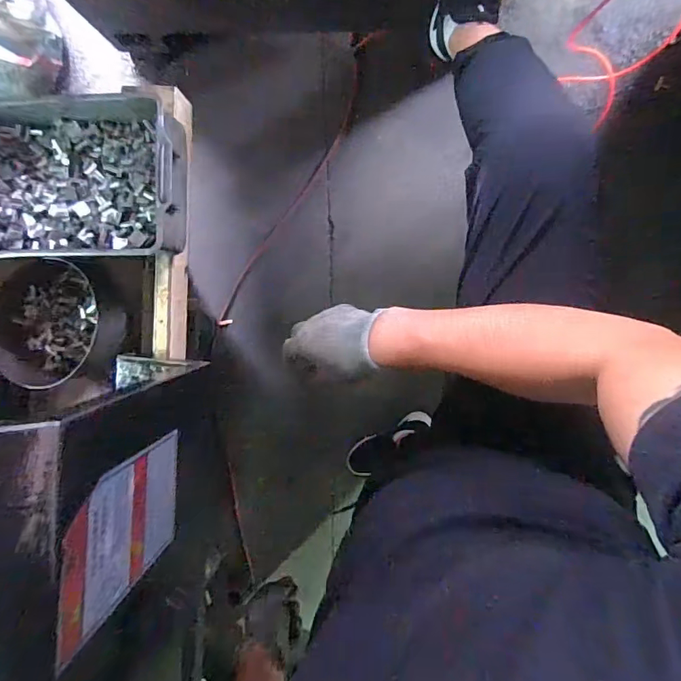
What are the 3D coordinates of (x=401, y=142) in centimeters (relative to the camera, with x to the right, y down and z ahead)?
(19.1, -61.7, 137.1)

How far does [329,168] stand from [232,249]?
0.42 metres

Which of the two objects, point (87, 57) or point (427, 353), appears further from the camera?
point (87, 57)

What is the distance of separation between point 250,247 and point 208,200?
20.1 cm

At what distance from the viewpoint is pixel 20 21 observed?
1315mm

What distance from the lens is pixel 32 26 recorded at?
134.9cm

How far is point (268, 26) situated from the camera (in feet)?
4.18

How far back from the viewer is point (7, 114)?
2.256ft

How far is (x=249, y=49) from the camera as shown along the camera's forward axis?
1.31 meters

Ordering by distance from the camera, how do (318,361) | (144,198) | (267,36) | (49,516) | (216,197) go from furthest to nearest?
(216,197), (267,36), (144,198), (318,361), (49,516)

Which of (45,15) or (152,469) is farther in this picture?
(45,15)

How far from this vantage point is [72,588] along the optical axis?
1.225ft

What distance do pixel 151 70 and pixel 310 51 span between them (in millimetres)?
480

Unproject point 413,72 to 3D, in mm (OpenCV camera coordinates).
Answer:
(218, -793, 1281)

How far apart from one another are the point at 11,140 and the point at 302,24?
36.77 inches

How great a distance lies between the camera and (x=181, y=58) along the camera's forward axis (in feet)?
4.27

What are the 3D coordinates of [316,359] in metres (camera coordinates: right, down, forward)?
(-0.024, 0.017, 0.517)

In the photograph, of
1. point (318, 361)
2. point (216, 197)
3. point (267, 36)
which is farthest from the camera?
point (216, 197)

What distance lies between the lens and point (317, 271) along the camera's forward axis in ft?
5.08

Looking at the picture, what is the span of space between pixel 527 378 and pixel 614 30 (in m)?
1.59

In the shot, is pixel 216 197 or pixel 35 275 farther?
pixel 216 197

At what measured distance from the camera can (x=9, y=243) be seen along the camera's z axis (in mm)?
722

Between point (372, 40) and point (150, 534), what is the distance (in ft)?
4.45
